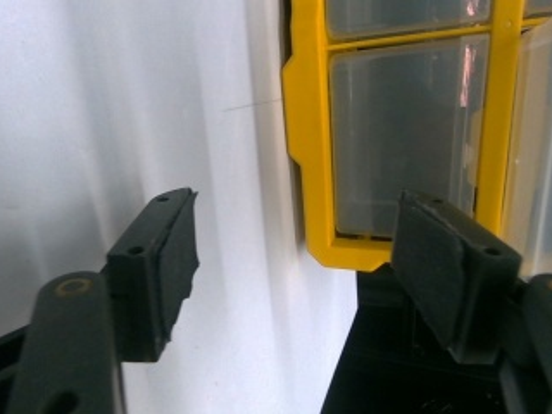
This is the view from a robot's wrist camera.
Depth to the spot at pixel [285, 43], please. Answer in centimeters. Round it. ~22 centimeters
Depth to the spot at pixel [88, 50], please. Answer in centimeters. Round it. ~10 centimeters
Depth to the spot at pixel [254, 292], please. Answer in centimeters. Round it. ~20 centimeters
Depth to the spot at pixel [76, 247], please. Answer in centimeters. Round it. ~10 centimeters
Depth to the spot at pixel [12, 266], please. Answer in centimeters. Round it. ~8 centimeters
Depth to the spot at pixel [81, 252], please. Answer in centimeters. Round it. ~10 centimeters
